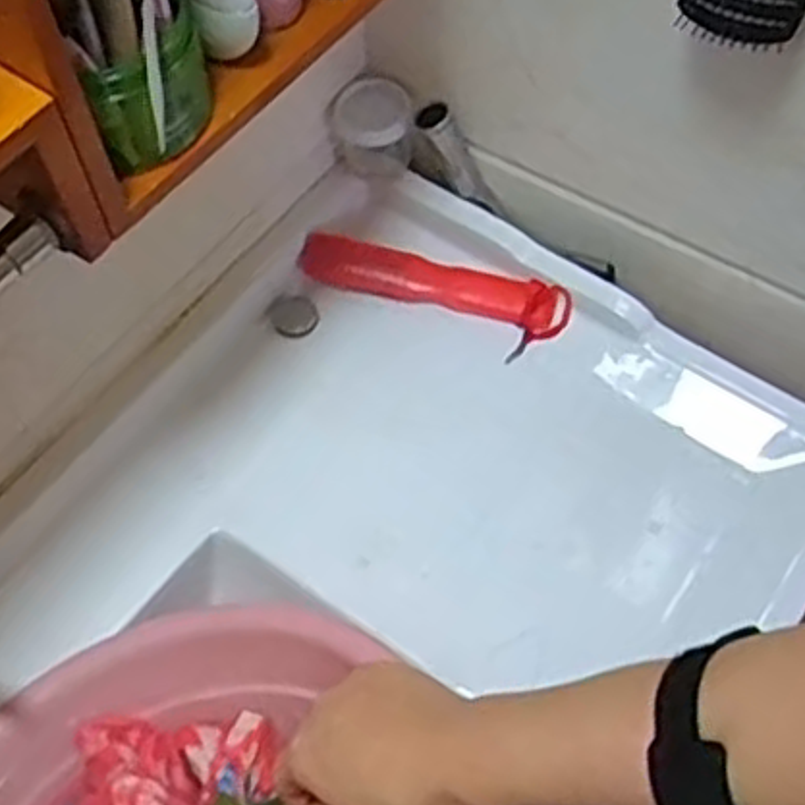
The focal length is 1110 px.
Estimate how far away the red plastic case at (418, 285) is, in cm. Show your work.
Edge pixels: (298, 266), (567, 326)
Actual span ≈ 21.5 cm
Apparent span = √((567 − 298)² + (326 − 266)²) = 276 px
Distance from the camera = focal length × actual span / apparent span = 1110 × 21.5 / 276 = 86.5 cm
